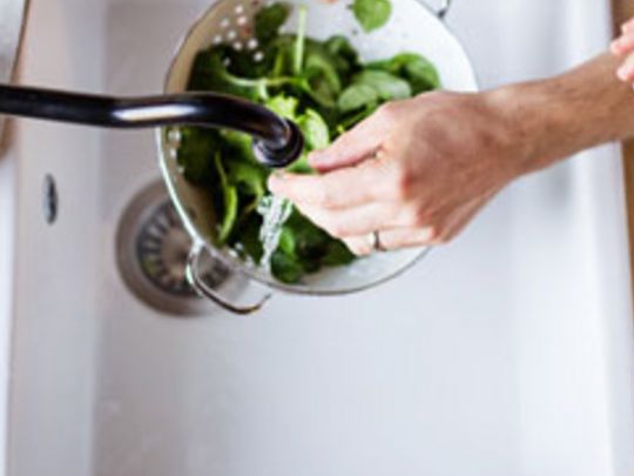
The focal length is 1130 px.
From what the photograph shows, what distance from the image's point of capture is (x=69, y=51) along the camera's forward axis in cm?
105

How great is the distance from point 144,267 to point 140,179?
0.09 m

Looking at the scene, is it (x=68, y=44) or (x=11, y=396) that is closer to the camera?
(x=11, y=396)

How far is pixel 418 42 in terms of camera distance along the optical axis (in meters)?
0.97

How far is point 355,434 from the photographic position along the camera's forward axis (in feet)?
3.45

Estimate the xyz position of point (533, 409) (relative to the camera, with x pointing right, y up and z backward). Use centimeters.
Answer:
(20, -16, -103)

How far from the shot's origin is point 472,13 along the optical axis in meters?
1.16

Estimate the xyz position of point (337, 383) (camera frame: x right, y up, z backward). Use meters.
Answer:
(0.02, -0.14, -1.07)

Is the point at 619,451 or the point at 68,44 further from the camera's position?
the point at 68,44

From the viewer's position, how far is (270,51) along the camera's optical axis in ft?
3.23

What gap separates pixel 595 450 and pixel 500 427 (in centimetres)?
17

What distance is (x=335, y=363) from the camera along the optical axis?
3.51ft

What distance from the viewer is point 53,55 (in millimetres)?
1009

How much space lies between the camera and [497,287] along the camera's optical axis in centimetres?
109

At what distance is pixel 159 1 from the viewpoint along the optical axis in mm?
1151

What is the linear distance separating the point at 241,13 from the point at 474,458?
0.46 metres

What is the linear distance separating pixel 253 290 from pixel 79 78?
26 cm

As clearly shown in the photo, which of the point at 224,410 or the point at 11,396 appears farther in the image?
the point at 224,410

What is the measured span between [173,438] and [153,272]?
164 mm

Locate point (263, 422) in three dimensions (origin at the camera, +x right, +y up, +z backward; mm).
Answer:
(-49, -170, -1053)

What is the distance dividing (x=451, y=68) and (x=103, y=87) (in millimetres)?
377
